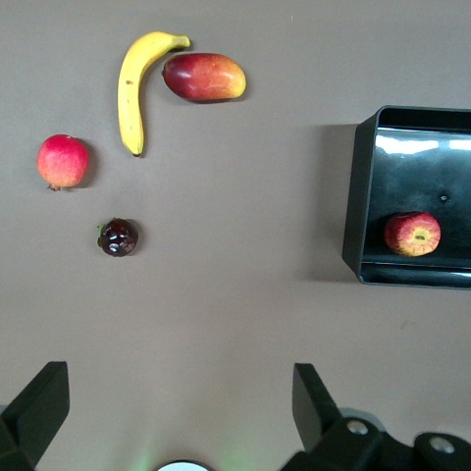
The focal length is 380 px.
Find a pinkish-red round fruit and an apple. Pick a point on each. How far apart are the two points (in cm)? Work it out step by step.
Pinkish-red round fruit: at (62, 156), depth ≈ 55.3 cm
Apple: at (411, 231), depth ≈ 54.8 cm
Offset in the image plane ≈ 51.9 cm
Depth offset = 55.3 - 54.8 = 0.5 cm
Straight-line distance = √(offset in the image plane² + depth offset²) = √(51.9² + 0.5²) = 51.9 cm
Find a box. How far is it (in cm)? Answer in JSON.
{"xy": [440, 162], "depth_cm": 59.3}
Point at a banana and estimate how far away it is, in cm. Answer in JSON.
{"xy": [154, 44], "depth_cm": 55.3}
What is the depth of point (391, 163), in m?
0.60
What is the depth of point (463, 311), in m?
0.64
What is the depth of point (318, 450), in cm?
9.1
